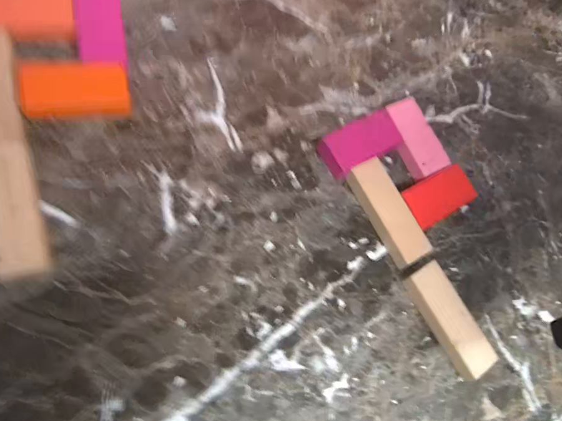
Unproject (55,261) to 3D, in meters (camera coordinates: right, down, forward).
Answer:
(-0.128, 0.028, 0.250)

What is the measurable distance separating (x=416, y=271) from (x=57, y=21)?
0.941ft

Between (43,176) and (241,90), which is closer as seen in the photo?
(43,176)

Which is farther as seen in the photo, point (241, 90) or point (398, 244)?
point (241, 90)

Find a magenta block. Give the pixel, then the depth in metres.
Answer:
[101, 22], 0.299 metres

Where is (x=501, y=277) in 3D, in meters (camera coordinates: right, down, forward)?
(0.171, 0.049, 0.310)

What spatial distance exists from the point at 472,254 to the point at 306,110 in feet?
0.539

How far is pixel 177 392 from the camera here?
0.235 metres

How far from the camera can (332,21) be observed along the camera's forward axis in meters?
0.368

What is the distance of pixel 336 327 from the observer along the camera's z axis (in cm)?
26.9

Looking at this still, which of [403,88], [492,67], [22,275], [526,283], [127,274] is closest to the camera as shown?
[22,275]

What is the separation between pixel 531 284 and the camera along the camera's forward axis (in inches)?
12.31

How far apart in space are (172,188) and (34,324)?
0.106 meters

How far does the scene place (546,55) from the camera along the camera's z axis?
41.8 cm

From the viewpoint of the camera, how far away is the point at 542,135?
37.4 cm

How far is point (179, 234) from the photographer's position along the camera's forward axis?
271 mm

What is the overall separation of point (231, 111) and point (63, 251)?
5.53 inches

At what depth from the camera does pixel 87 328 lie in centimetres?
23.9
